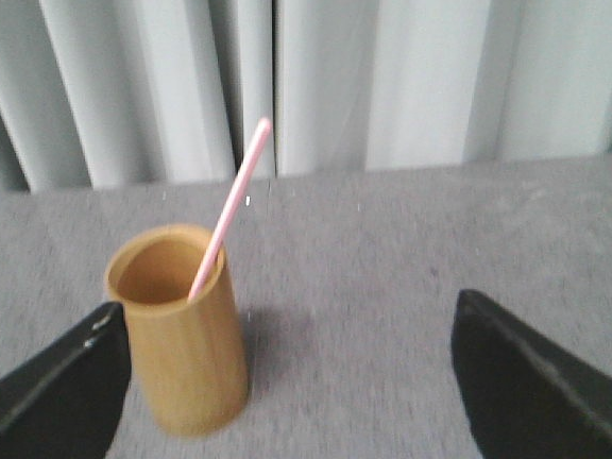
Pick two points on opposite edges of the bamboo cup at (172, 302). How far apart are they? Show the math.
Actual size ≈ 14.8 cm
Endpoints: (156, 228), (202, 434)
Size in the image = √((202 − 156)² + (434 − 228)²) = 211 px
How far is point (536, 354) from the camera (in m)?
0.085
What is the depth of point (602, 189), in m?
0.590
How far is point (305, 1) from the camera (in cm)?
55.7
